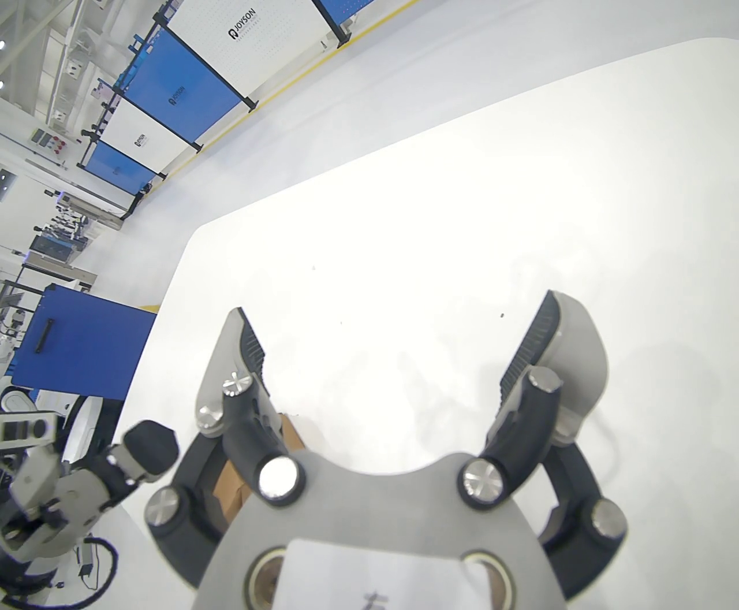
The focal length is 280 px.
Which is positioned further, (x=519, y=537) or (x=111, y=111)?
(x=111, y=111)

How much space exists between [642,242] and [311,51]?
3.69 metres

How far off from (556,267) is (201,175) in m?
4.34

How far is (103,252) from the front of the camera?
4992 millimetres

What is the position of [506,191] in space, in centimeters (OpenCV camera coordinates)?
(12.5, -9.9, 26.6)

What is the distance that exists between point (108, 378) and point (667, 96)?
175.8cm

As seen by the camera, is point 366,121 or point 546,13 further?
point 366,121

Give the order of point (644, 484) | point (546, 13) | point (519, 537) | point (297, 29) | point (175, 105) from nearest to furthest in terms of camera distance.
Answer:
point (519, 537), point (644, 484), point (546, 13), point (297, 29), point (175, 105)

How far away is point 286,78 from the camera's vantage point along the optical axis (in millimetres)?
3033

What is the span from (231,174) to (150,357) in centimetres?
285.3

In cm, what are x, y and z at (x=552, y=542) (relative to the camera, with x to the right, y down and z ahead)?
(4.2, 6.0, 6.3)

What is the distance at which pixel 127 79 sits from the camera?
311.4 centimetres

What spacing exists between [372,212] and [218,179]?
3406 mm

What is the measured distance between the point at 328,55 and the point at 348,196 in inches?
122.94

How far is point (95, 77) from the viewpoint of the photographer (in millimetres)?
3464

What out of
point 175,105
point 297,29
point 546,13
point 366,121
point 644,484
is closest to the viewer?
point 644,484

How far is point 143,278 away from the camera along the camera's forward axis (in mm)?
3248

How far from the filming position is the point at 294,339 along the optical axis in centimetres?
34.9

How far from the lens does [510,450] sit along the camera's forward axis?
66 mm

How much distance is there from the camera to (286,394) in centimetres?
32.3

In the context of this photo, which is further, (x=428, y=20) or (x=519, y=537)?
(x=428, y=20)

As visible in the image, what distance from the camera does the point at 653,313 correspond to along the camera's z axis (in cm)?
17.5

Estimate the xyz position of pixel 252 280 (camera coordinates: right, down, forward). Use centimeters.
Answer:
(-20.7, -2.3, 45.9)
